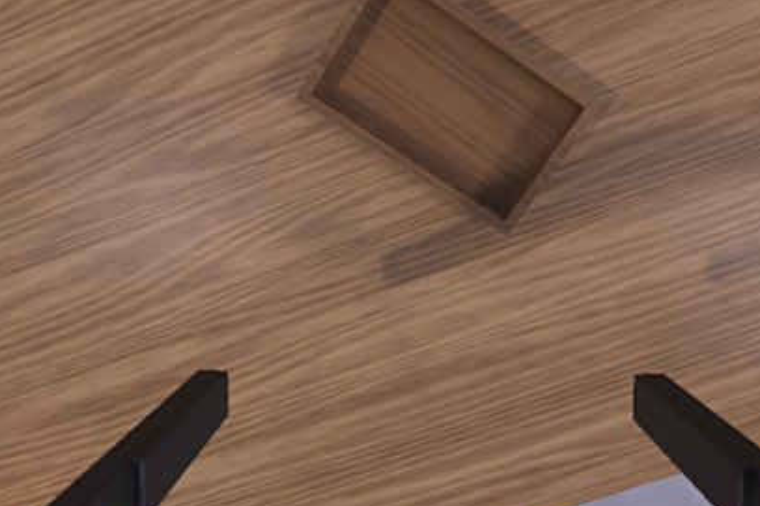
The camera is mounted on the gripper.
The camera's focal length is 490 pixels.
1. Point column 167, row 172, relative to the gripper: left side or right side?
From what I can see, left.
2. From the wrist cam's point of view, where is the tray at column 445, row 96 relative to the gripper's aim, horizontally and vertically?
It needs 0.3 inches right and 3.5 inches up.
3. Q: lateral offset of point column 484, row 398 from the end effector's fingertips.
1.1 inches right to line up with point column 484, row 398.
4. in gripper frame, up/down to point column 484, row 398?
Target offset 1.5 inches down.
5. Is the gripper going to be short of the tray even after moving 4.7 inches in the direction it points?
Nope.
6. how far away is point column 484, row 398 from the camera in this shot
Somewhere near 8.3 inches.
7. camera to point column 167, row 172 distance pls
Looks like 7.6 inches.
